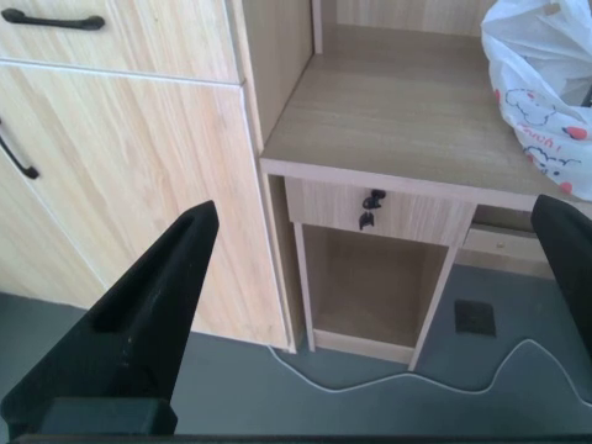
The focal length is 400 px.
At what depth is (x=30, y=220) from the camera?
0.83m

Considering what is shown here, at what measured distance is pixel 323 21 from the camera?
75.0cm

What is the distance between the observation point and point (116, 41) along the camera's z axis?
1.651 ft

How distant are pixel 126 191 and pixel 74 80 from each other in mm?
191

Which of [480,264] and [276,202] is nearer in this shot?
[276,202]

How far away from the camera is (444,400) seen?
3.117ft

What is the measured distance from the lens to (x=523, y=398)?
0.93m

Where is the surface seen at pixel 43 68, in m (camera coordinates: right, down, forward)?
(-0.324, -0.199, 0.559)

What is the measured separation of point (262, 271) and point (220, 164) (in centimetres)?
25.3

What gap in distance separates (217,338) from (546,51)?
973 millimetres

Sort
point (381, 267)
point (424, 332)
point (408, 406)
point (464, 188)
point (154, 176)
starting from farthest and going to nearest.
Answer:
point (381, 267)
point (408, 406)
point (424, 332)
point (154, 176)
point (464, 188)

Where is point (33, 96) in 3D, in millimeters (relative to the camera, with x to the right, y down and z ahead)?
(-360, -173, 598)

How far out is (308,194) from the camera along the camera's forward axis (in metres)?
0.62

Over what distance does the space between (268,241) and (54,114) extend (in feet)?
1.19

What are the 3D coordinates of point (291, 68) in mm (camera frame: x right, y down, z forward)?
(-5, -250, 665)

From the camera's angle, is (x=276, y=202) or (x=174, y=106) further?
(x=276, y=202)

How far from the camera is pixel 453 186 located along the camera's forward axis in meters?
0.53

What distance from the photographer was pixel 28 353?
1.11 meters

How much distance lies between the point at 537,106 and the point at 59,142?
2.282 feet

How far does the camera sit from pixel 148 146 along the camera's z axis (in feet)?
2.00

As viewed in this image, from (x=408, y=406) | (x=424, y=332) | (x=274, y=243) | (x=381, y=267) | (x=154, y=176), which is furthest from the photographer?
(x=381, y=267)

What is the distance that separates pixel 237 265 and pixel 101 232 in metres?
0.26

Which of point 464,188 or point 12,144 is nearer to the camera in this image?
point 464,188
